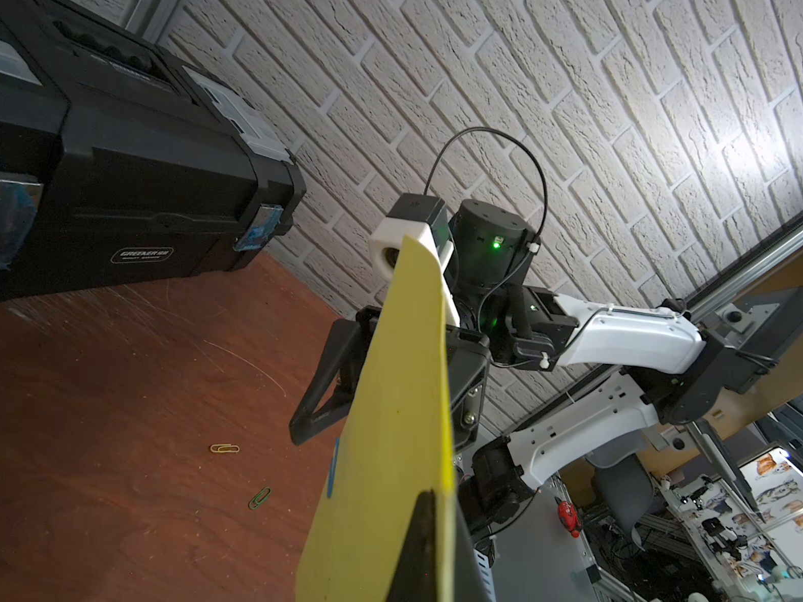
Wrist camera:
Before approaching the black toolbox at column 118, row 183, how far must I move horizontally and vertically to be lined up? left by 254 mm, then up by 47 mm
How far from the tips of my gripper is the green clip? around 332 mm
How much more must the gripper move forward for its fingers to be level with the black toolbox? around 222 mm
